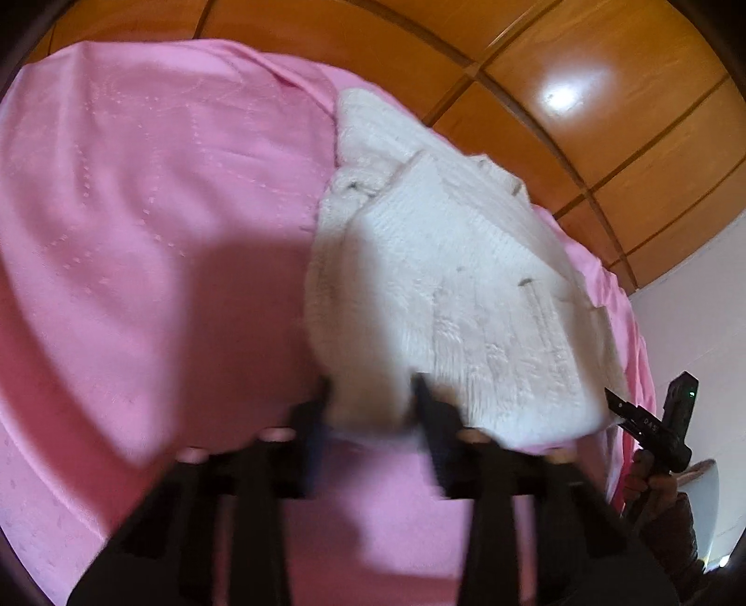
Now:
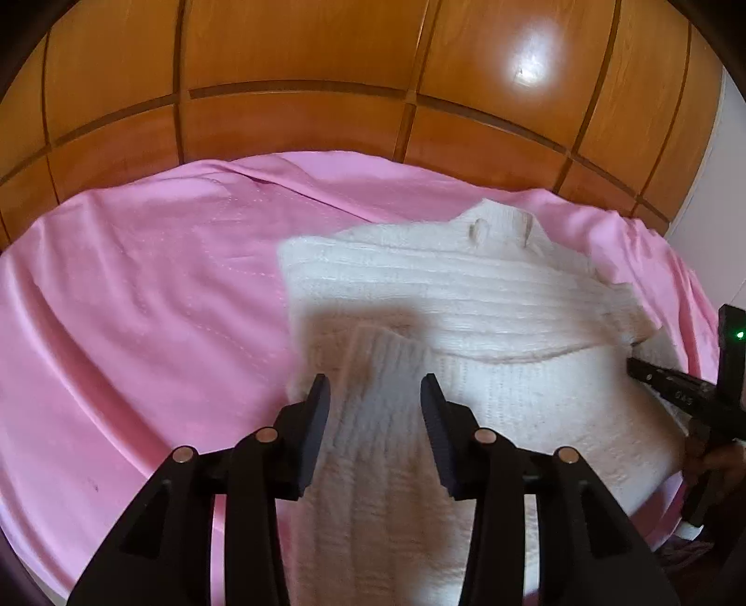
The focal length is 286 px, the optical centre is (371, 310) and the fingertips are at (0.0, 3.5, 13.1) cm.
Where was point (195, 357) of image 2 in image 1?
[137, 279]
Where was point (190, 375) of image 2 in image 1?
[124, 307]
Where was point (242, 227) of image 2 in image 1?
[252, 120]
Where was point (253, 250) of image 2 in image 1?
[260, 152]
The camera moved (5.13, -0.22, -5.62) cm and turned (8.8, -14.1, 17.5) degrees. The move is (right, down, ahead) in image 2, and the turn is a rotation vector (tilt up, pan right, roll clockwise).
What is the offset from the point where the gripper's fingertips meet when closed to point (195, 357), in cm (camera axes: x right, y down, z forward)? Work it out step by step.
In image 1: (137, 279)
Lens distortion: too large to triangulate
Estimated depth ≈ 16.8 cm
Right of the camera ≈ -12.2 cm
Down from the camera ≈ 3.2 cm
From the fingertips = (right, down, depth) − fingertips = (-12.2, 3.2, 16.8) − (0.0, 3.5, 13.1) = (-12.2, -0.3, 3.7) cm
Between the fingers? no
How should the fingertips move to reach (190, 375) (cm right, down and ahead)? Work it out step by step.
In image 1: (124, 307)
Lens distortion: large, but it mostly cancels out here
Without the rotation = (124, 307) rotated by (-8.8, 14.1, -17.5) degrees = (237, 403)
Parallax in x = 237 − 190 = 47 px
Pixels from centre = 237 − 371 = -134 px
Depth = (focal length × move right − pixels from centre × move ahead) / parallax = (286 × 5.13 − (-134) × (-5.62)) / 47 = (1467.18 − 753.08) / 47 = 714.1 / 47 = 15.2 cm
Right of the camera ≈ -11.5 cm
Down from the camera ≈ 4.1 cm
From the fingertips = (right, down, depth) − fingertips = (-11.5, 4.1, 15.2) − (0.0, 3.5, 13.1) = (-11.5, 0.6, 2.1) cm
Between the fingers? no
